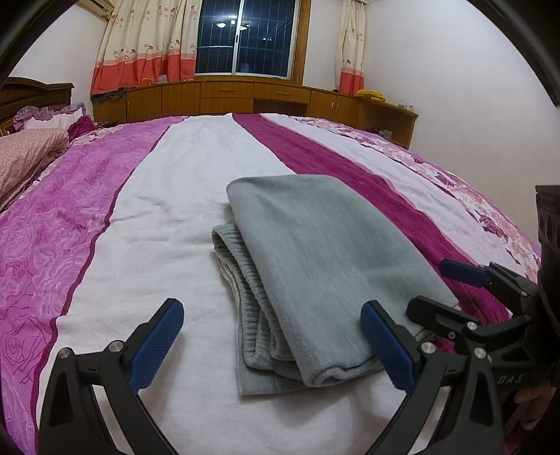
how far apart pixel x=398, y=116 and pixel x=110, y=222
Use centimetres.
~239.5 centimetres
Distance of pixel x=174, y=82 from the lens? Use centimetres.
~149.7 centimetres
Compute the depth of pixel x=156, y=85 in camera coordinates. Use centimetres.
~144.9 centimetres
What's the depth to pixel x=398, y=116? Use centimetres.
~162.8 centimetres
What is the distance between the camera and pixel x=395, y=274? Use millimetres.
~133 millimetres
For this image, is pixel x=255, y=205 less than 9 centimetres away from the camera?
no
